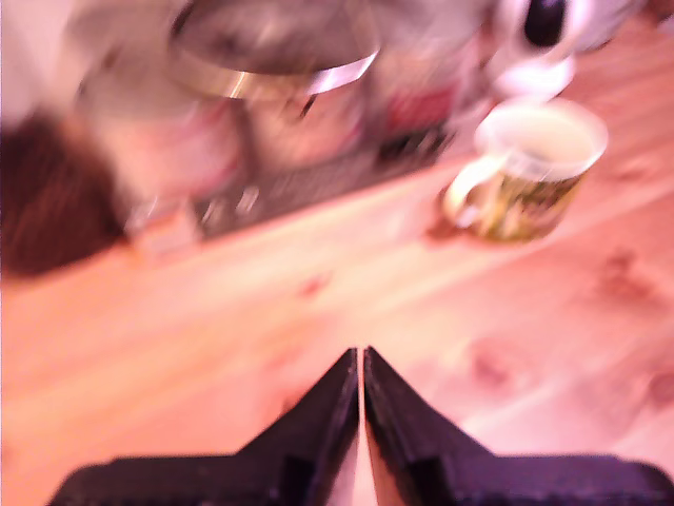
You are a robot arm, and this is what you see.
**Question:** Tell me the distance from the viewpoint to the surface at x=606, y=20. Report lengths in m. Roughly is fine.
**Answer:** 0.53

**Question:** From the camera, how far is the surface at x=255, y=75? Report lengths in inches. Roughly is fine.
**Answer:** 12

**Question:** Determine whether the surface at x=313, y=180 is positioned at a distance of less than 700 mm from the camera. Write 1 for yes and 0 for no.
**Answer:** 1

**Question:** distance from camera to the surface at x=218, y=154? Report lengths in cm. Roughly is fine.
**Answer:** 33

